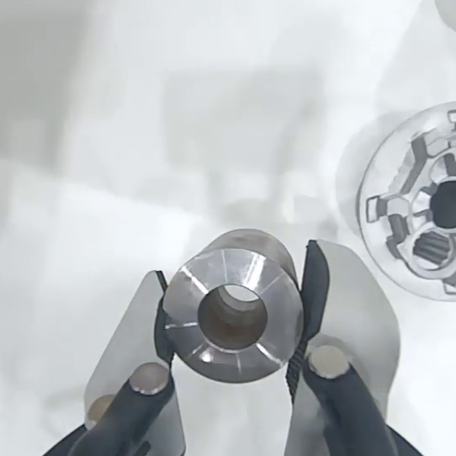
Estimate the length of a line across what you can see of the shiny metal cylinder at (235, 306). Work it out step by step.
Real span ≈ 3.6 cm
Edges: (166, 321), (298, 294)
Span in the image = √((298 − 166)² + (321 − 294)²) = 135 px
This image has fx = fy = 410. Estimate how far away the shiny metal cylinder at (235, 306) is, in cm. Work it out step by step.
Distance = focal length × real span / span in the image = 410 × 3.6 / 135 = 10.9 cm
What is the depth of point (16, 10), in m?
0.179
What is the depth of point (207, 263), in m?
0.108
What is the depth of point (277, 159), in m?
0.178
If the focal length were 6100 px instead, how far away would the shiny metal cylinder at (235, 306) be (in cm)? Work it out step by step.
Distance = focal length × real span / span in the image = 6100 × 3.6 / 135 = 162.7 cm
